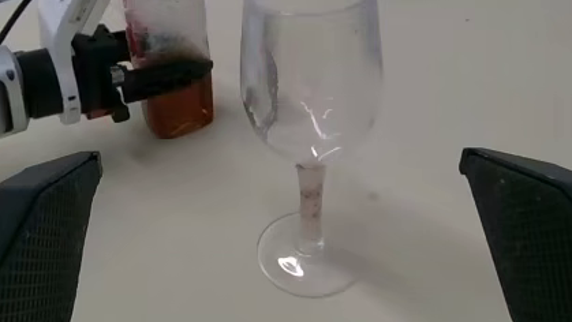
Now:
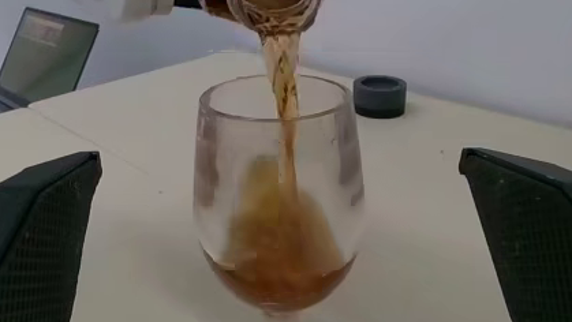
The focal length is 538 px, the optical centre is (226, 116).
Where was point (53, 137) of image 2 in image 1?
hidden
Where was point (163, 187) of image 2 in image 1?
hidden
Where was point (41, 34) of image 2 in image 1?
out of view
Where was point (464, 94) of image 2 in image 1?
out of view
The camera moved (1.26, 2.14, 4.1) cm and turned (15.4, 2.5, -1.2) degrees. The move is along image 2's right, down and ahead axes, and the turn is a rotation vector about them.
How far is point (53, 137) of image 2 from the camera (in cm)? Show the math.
Match in image 1: hidden, so can't triangulate
Depth by eye ≈ 60.0 cm
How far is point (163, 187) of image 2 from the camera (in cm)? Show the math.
Match in image 1: hidden, so can't triangulate
Depth by eye ≈ 47.3 cm
